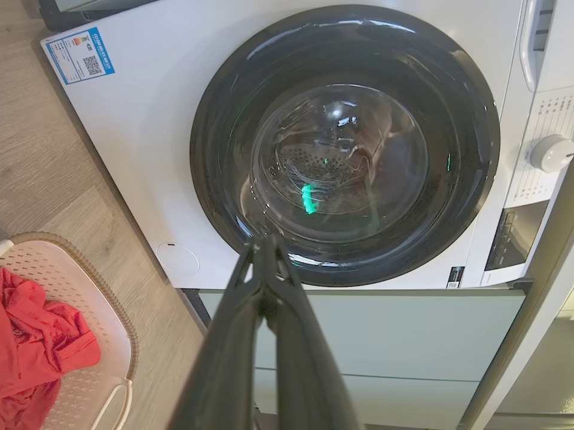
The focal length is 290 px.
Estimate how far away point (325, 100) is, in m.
0.45
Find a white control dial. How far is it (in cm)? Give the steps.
Position in the image: (552, 153)
Edges: (544, 171), (561, 135)
Apparent size = sqrt((561 - 544)^2 + (171 - 135)^2) = 40 px
Physical size ≈ 5.3 cm
Distance = focal length * physical size / apparent size = 290 * 5.3 / 40 = 38.4 cm
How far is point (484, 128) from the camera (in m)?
0.39
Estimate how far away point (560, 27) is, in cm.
33.4
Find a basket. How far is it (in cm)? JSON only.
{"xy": [40, 255], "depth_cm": 37.6}
